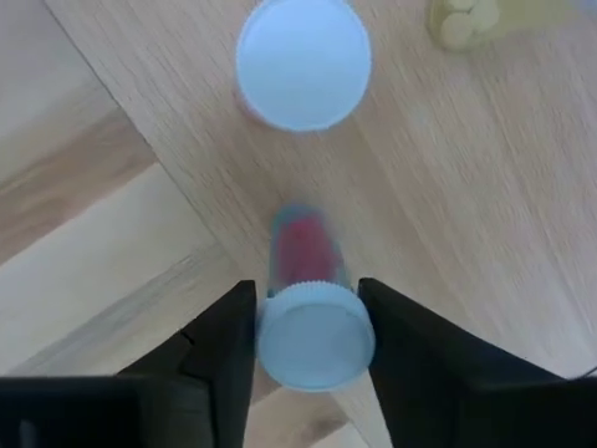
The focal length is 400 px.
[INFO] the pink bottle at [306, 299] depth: 84 millimetres.
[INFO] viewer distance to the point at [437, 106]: 148 millimetres.
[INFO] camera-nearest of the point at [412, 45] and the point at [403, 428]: The point at [403, 428].
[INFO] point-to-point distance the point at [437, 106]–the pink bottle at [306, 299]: 98 millimetres.
